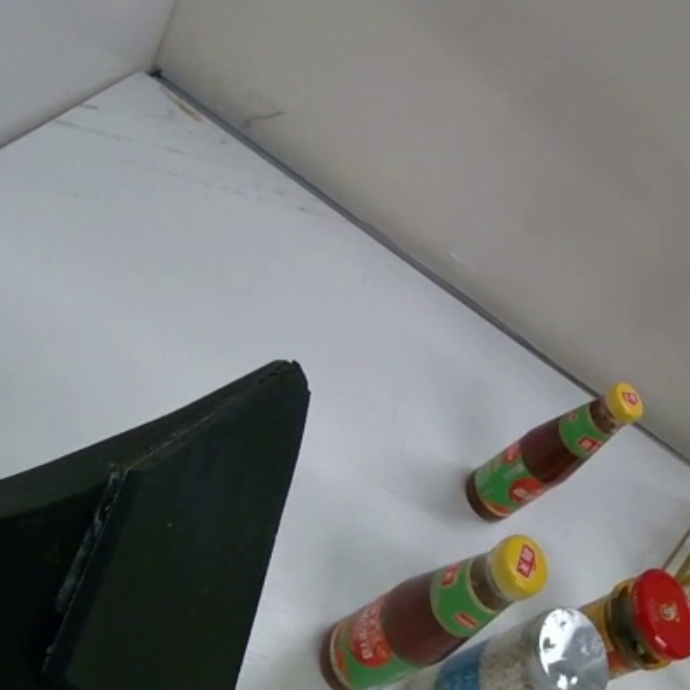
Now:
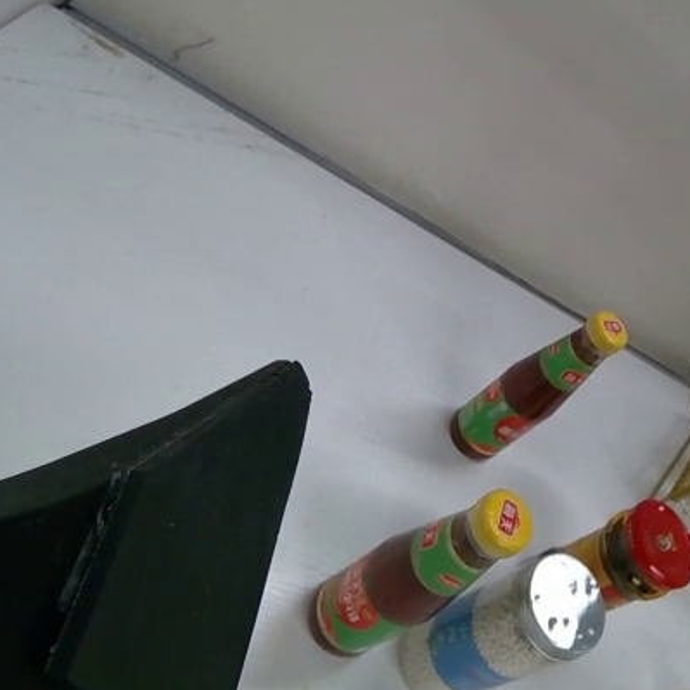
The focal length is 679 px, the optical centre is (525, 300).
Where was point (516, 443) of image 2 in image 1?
[529, 506]
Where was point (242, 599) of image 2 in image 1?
on the gripper
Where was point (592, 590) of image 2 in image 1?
[599, 648]
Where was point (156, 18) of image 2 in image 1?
[234, 90]
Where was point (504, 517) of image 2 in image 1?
[522, 560]
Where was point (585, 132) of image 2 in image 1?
[612, 218]
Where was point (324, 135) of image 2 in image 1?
[371, 204]
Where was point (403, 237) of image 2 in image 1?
[435, 303]
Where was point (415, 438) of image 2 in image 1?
[434, 493]
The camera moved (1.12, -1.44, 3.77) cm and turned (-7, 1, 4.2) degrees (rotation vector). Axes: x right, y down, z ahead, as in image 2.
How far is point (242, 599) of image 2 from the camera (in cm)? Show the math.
In image 1: it moves with the camera, so can't triangulate
Depth by eye ≈ 11.3 cm
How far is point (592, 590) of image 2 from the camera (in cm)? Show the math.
In image 1: (599, 648)
Lens distortion: small
With the camera's turn undone = (599, 648) rotated by (7, -1, -4.2) degrees = (605, 543)
Disparity in y = 543 − 590 = -47 px
Pixels from centre = 543 − 300 = 243 px
Depth = (focal length × move down − pixels from centre × move ahead) ÷ disparity = (679 × (-1.44) − 243 × 3.77) ÷ (-47) = (-977.76 − 916.11) ÷ (-47) = -1893.87 ÷ (-47) = 40.3 cm
